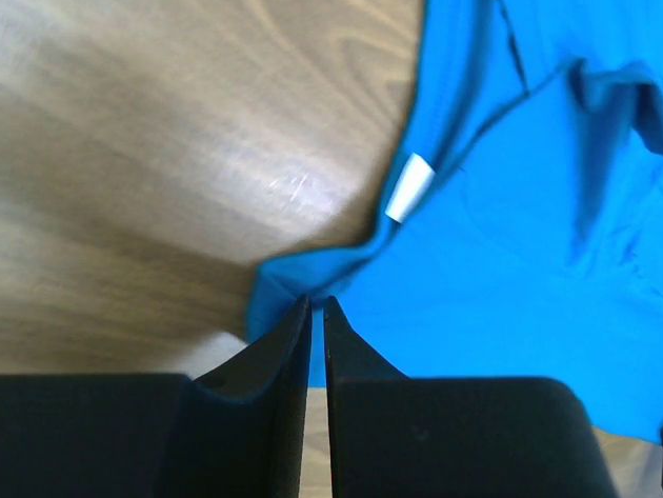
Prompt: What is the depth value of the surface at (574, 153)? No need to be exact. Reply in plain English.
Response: Along the camera's viewing axis, the surface at (574, 153) is 0.22 m out.

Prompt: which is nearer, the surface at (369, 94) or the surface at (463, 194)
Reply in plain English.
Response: In the comparison between the surface at (369, 94) and the surface at (463, 194), the closer to the camera is the surface at (369, 94).

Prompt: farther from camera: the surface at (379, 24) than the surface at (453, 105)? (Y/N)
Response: N

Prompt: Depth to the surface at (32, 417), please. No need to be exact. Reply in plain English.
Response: The distance from the camera to the surface at (32, 417) comes out to 0.03 m.

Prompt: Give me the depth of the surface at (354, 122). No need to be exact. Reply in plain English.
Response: The camera is separated from the surface at (354, 122) by 0.15 m.

